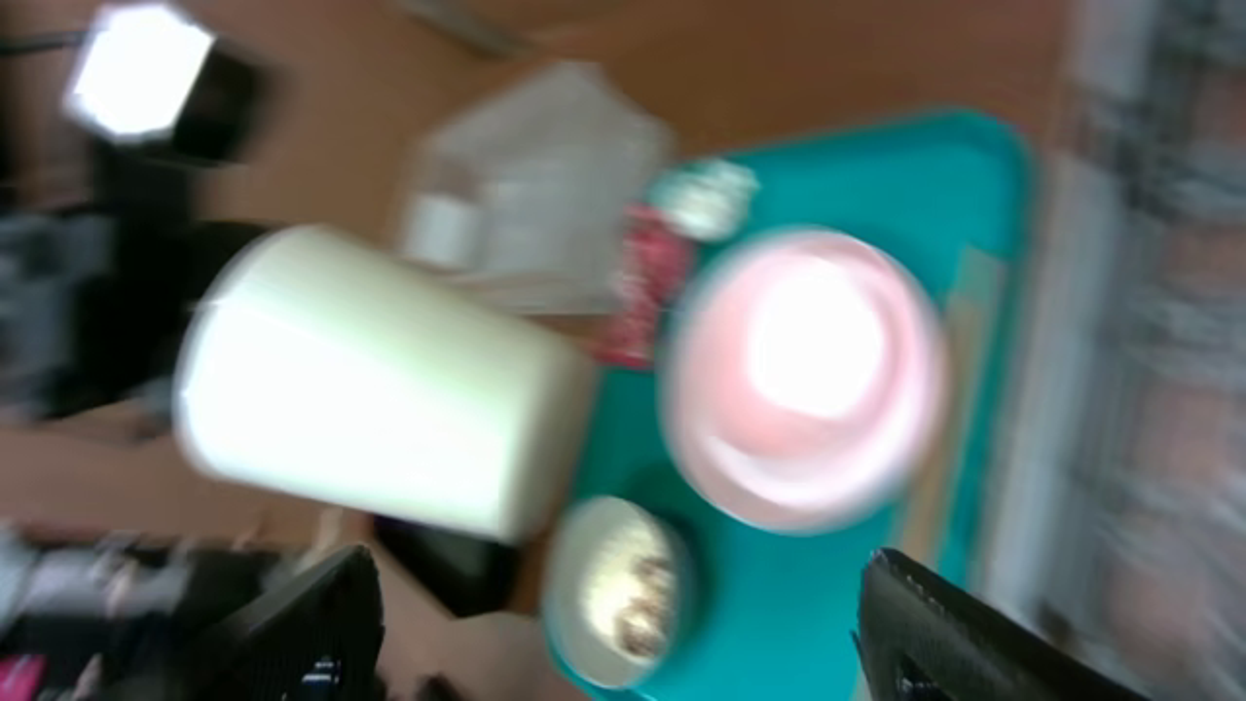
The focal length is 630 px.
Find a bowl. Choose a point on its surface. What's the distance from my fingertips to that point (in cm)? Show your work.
Where the fingertips would meet: pixel (616, 580), depth ≈ 9.5 cm
Bowl: pixel (806, 363), depth ≈ 40.6 cm
Forward = object depth - fingertip depth = 40.6 - 9.5 = 31.1 cm
Right of the fingertips ≈ 12.2 cm
Down from the fingertips ≈ -2.5 cm
Total distance = √(forward² + right² + down²) = √(31.1² + 12.2² + (-2.5)²) = 33.5 cm
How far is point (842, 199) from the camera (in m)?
0.419
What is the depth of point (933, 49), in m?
0.400
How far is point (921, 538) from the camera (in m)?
0.326
